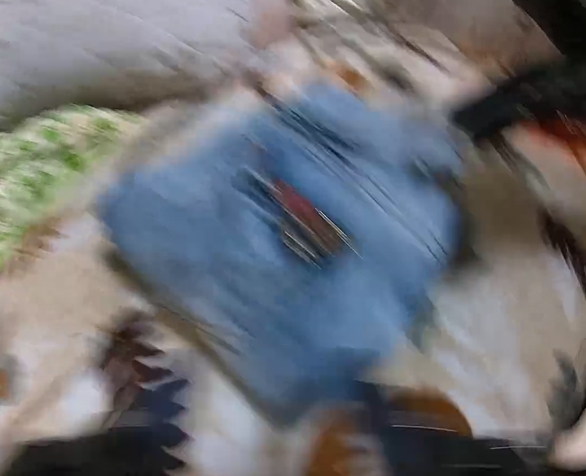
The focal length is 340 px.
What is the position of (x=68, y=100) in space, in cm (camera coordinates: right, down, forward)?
(-33.6, -22.1, 40.2)

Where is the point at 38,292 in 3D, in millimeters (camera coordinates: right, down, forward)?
(-245, 47, 255)

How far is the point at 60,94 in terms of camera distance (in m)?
0.387

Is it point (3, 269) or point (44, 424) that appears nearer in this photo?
point (44, 424)

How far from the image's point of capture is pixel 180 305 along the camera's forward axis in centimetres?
18.0

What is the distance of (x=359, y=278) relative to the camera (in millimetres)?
170

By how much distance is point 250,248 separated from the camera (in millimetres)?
184

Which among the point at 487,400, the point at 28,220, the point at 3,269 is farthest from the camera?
the point at 28,220

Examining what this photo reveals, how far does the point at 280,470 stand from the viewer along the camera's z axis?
14.9 centimetres

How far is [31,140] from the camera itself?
1.211ft

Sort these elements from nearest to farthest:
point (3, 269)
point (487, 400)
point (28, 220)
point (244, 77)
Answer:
point (487, 400) < point (3, 269) < point (28, 220) < point (244, 77)

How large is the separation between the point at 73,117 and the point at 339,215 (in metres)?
0.440

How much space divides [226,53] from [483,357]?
525mm

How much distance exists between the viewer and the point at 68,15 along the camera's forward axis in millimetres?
368

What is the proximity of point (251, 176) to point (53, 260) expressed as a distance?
0.774ft

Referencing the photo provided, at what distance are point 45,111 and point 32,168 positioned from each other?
0.113m

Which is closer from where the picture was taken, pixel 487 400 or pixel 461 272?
pixel 487 400

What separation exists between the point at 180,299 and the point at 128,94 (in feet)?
1.419

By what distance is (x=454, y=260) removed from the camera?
23.5 cm

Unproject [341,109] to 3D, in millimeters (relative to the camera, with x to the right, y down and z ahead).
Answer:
(40, -102, 253)

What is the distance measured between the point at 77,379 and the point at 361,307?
0.202m

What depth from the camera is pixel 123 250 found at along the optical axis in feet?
0.694
